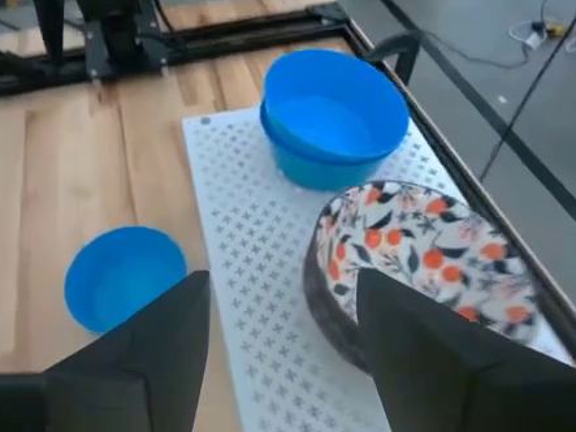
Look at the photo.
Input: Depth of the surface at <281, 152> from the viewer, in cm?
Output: Approximately 33.2 cm.
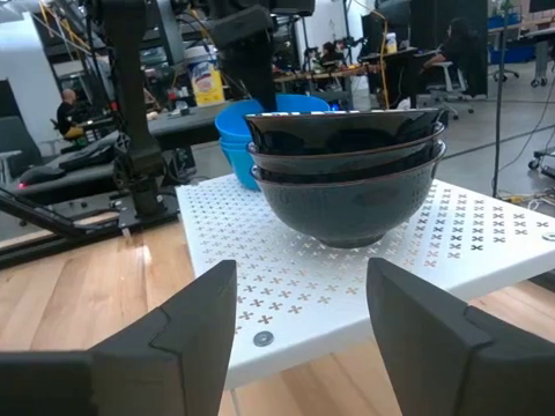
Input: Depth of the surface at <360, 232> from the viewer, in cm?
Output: Approximately 21.1 cm.
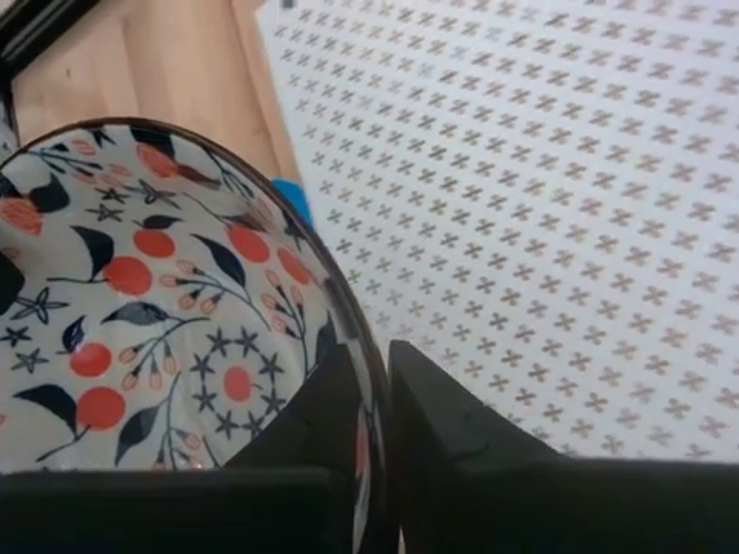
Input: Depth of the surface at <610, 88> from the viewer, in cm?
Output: Approximately 20.9 cm.
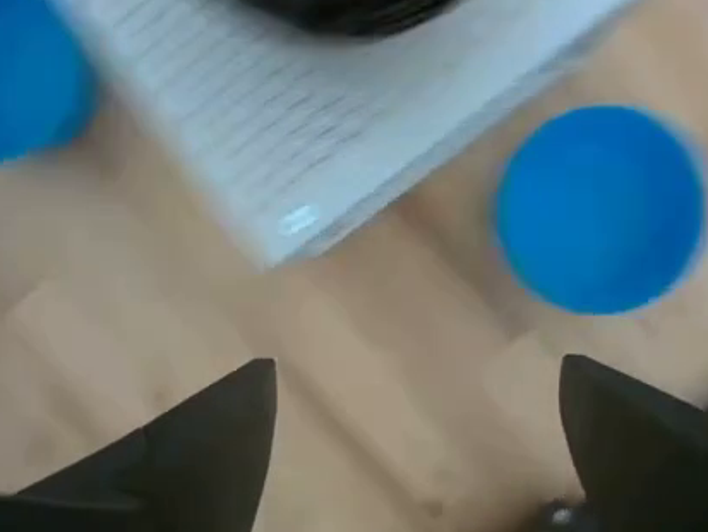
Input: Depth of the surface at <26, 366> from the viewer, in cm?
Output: Approximately 39.3 cm.
